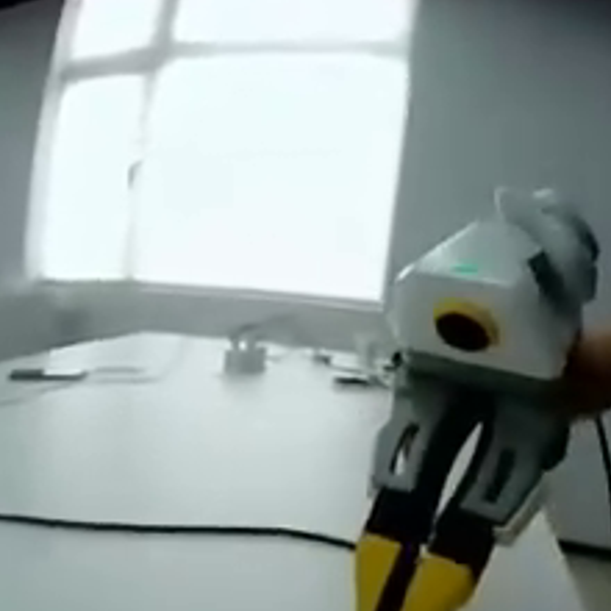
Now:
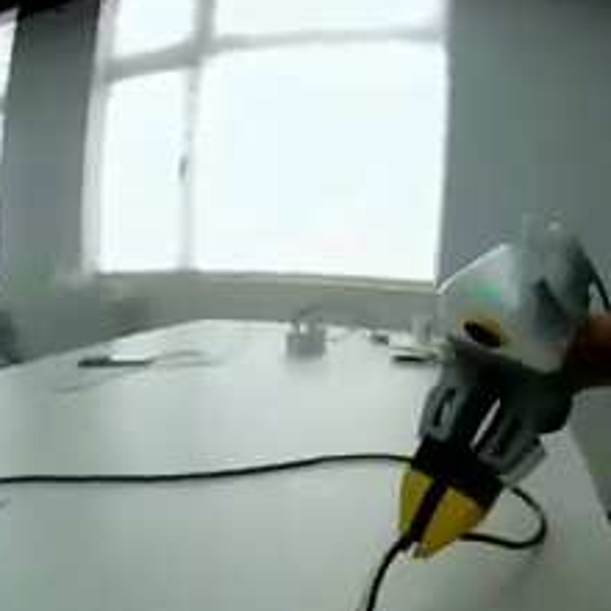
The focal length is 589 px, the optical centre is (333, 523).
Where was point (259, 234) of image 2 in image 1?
[205, 246]
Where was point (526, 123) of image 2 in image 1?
[483, 143]
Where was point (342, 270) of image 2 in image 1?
[287, 286]
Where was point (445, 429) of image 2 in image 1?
[409, 475]
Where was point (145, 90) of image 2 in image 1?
[101, 93]
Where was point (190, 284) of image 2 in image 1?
[131, 295]
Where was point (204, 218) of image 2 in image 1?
[148, 227]
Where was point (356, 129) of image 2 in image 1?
[310, 142]
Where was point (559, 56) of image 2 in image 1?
[522, 77]
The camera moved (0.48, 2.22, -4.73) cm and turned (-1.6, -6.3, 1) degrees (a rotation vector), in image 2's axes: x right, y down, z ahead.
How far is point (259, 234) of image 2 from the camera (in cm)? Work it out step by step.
Same point in image 1: (205, 246)
Lens distortion: too large to triangulate
Depth by eye ≈ 239.7 cm
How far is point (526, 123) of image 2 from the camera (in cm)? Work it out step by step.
Same point in image 1: (483, 143)
Lens distortion: too large to triangulate
Depth by eye ≈ 182.7 cm
